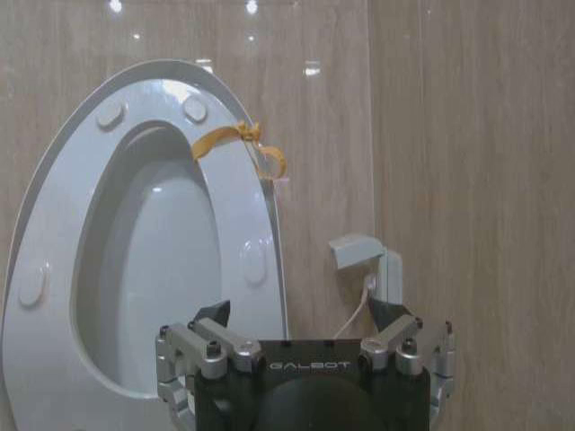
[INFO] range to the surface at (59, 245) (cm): 39.6
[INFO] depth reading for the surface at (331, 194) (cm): 76.7
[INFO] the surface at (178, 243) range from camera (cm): 48.0
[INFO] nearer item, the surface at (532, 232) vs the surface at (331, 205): surface at (532, 232)
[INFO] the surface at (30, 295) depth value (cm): 37.3
